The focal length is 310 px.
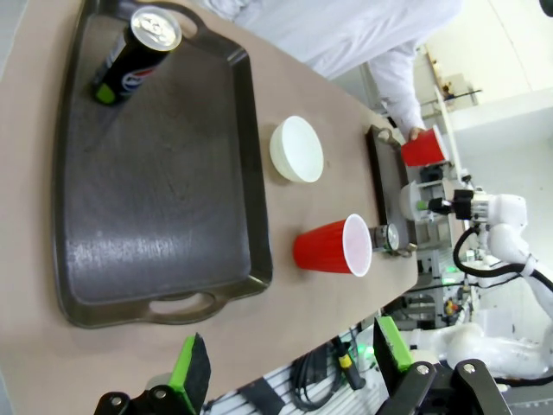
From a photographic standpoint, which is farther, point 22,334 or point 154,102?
point 154,102

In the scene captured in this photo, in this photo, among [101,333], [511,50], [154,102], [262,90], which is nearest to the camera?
[101,333]

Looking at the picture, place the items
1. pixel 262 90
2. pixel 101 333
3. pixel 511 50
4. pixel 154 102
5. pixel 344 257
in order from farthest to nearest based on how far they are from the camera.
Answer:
pixel 511 50
pixel 262 90
pixel 344 257
pixel 154 102
pixel 101 333

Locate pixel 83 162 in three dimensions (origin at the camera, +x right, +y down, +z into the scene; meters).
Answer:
(-0.194, -0.050, 0.272)

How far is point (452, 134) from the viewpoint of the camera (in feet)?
10.586

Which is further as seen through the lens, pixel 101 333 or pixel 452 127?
pixel 452 127

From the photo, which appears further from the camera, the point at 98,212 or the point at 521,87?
the point at 521,87

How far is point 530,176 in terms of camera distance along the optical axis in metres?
3.897

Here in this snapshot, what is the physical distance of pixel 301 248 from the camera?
511 millimetres

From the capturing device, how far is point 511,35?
3.283 meters

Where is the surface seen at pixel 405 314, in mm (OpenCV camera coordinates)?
(1239, 976, 2722)

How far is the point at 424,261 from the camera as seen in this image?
7.223 ft

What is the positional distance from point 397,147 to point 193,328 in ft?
3.110

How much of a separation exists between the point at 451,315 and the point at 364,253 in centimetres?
208.6

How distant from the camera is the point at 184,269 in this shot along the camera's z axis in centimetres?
35.0

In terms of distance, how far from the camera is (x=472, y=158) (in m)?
4.582

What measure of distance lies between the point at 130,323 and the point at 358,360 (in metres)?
0.850

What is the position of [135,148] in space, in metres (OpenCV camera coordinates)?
(-0.157, -0.071, 0.321)

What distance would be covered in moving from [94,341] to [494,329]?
2.633 meters

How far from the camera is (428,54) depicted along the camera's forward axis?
3.739 metres

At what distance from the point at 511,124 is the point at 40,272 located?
4.545 meters

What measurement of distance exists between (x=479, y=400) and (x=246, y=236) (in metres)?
0.380

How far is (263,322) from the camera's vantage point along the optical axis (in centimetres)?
43.7
